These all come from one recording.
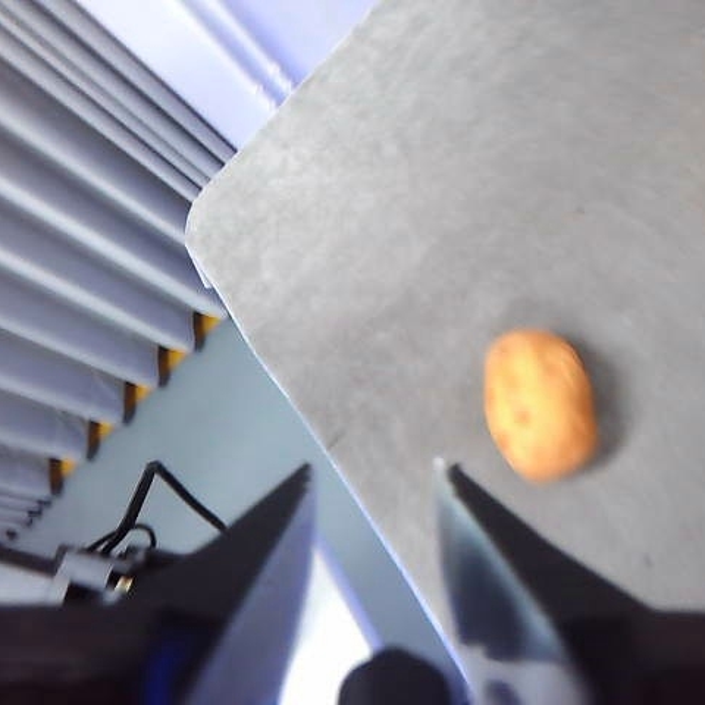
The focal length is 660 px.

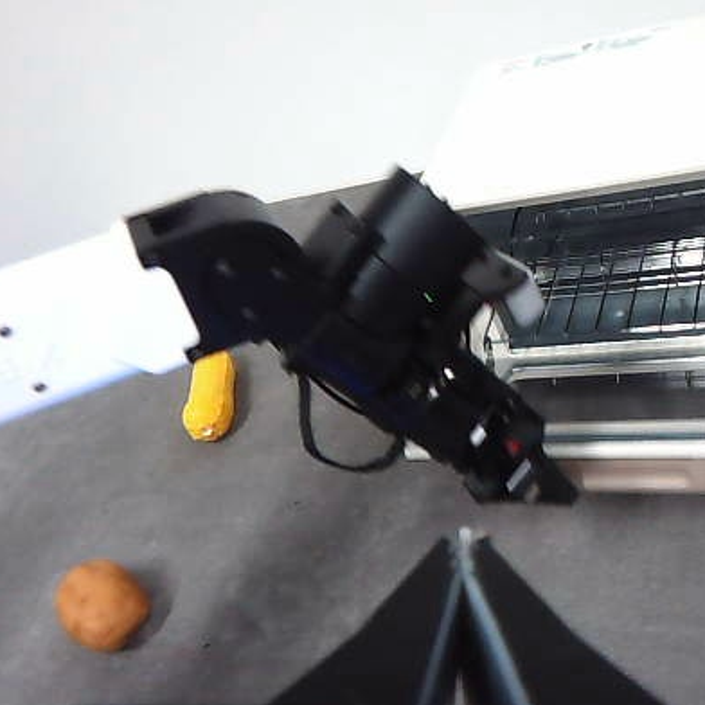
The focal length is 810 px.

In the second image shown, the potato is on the left.
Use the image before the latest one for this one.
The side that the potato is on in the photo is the right.
